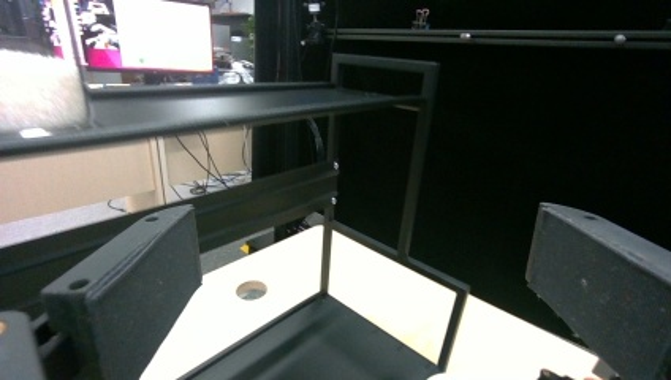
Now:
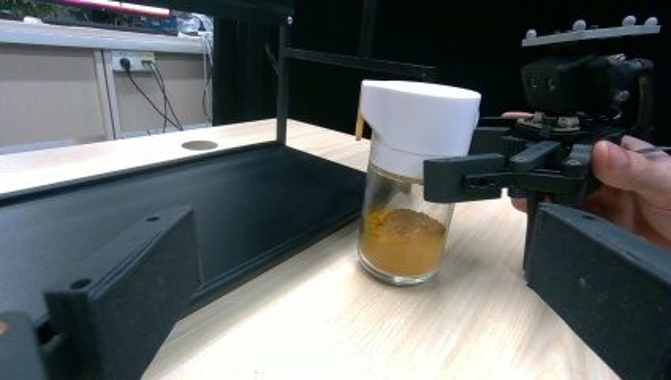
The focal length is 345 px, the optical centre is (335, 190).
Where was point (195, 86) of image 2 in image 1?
[235, 138]
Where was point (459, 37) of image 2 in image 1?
[494, 111]
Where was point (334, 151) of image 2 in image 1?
[374, 291]
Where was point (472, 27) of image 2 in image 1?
[507, 103]
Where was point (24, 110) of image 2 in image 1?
[88, 177]
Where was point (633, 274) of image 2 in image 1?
on the gripper
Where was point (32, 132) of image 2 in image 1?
[94, 195]
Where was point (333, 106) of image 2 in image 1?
[367, 166]
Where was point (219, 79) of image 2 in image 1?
[258, 138]
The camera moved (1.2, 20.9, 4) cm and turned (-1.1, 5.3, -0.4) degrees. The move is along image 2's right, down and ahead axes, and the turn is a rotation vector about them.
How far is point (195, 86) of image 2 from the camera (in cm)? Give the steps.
Match in image 1: (235, 138)
Lens distortion: small
Corrected for the turn = (235, 138) rotated by (1.1, -5.3, 0.4) degrees = (199, 129)
Parallax in y = 129 - 86 = 43 px
Pixels from centre = 129 - 190 = -61 px
Depth = (focal length · move down - pixels from centre · move ahead) / parallax = (345 · 20.9 - (-61) · 4) / 43 = (7210.5 - (-244)) / 43 = 7454.5 / 43 = 173.4 cm
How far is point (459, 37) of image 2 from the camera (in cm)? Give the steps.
Match in image 1: (494, 111)
Lens distortion: small
Corrected for the turn = (494, 111) rotated by (1.1, -5.3, 0.4) degrees = (458, 108)
Parallax in y = 108 - 37 = 71 px
Pixels from centre = 108 - 190 = -82 px
Depth = (focal length · move down - pixels from centre · move ahead) / parallax = (345 · 20.9 - (-82) · 4) / 71 = (7210.5 - (-328)) / 71 = 7538.5 / 71 = 106.2 cm
